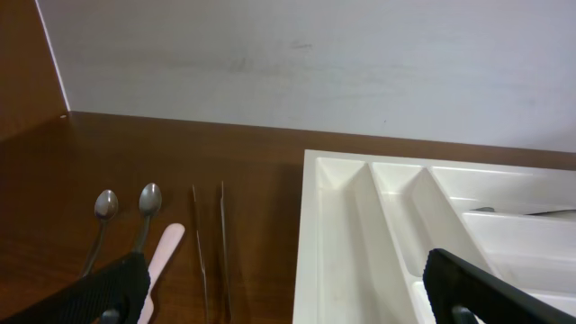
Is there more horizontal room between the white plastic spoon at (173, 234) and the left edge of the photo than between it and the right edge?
No.
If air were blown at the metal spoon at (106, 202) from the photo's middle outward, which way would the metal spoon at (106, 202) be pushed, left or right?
Left.
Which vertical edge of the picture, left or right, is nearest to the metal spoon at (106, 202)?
Left.
